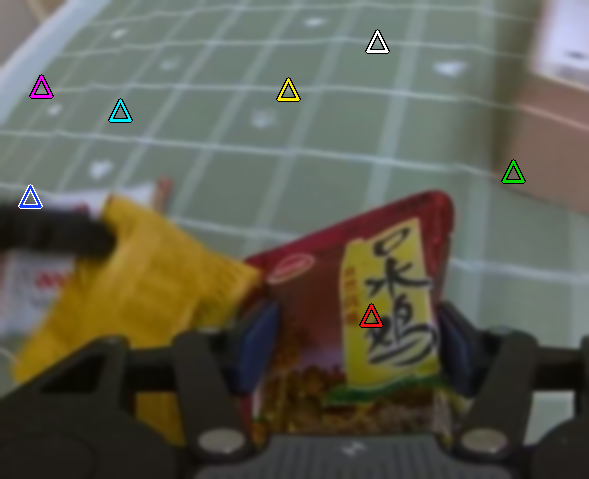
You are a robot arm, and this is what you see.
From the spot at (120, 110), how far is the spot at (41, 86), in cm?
13.3 centimeters

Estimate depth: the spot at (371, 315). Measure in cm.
12.2 centimeters

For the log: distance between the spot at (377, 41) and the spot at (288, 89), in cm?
6.9 centimeters

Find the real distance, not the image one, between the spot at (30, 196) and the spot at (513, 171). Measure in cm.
28.7 centimeters

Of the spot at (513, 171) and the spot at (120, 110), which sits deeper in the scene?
the spot at (120, 110)

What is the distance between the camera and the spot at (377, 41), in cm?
26.6 centimeters

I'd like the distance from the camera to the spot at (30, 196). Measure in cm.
26.0 centimeters

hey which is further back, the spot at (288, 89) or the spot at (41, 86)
the spot at (41, 86)

